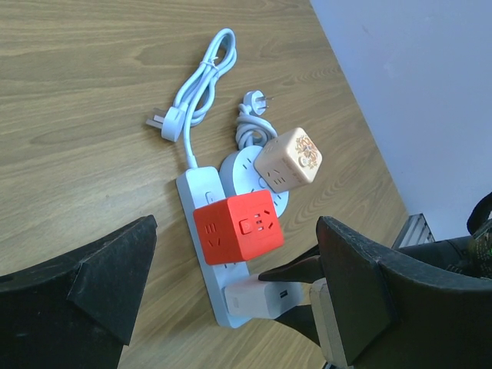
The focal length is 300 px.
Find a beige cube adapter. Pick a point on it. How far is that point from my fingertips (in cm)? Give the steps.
Where the fingertips would meet: at (236, 221), depth: about 14.9 cm
Beige cube adapter: at (287, 163), depth: about 35.1 cm
Forward = object depth - fingertip depth = 35.1 - 14.9 = 20.2 cm
Right of the fingertips: about 5.2 cm
Down from the fingertips: about -4.6 cm
Straight-line distance = sqrt(forward^2 + right^2 + down^2) = sqrt(20.2^2 + 5.2^2 + (-4.6)^2) = 21.4 cm
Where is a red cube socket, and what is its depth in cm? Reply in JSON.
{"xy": [238, 227], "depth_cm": 26.8}
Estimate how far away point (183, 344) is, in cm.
29.4
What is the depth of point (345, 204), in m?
0.572
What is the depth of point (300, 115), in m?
0.554
